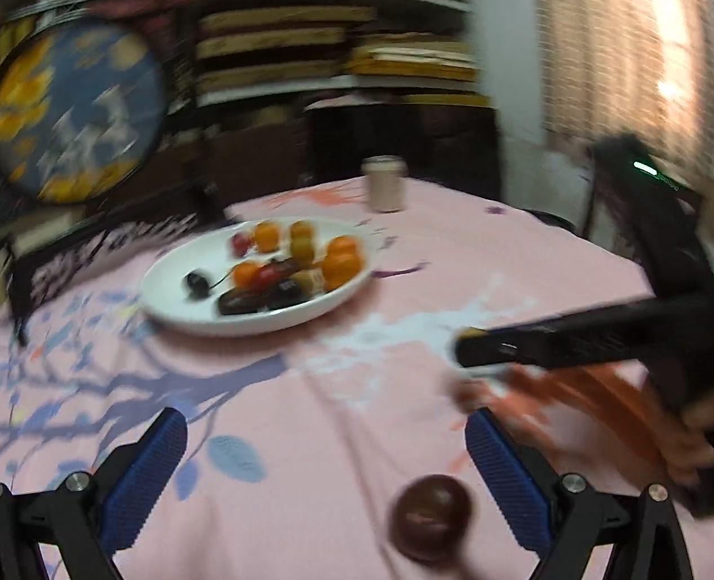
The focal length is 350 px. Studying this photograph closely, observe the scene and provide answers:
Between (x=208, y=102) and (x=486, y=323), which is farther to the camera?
(x=208, y=102)

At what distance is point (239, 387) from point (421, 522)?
163mm

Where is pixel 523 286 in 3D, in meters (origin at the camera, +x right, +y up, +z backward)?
(0.177, 0.006, -0.339)

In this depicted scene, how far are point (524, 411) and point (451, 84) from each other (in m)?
1.656

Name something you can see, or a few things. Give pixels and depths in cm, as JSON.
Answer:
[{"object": "tabletop", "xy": [325, 404], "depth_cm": 21.7}, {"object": "dark plum", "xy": [430, 517], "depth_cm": 11.8}]

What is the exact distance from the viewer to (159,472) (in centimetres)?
8.0

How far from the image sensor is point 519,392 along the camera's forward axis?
21.5 centimetres

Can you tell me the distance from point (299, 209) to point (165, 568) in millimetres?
579

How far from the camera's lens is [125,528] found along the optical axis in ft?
0.180

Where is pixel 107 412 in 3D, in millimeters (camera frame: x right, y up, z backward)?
(-187, -91, -200)

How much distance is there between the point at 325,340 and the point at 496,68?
1.776 metres

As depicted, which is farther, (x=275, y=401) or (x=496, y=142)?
(x=496, y=142)

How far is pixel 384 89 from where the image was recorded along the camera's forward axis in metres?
1.371

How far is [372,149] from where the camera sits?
1.273 metres

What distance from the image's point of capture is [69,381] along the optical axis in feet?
0.746

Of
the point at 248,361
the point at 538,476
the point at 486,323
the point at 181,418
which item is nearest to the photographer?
the point at 538,476

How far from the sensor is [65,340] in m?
0.284

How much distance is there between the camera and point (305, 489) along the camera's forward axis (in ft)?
0.533
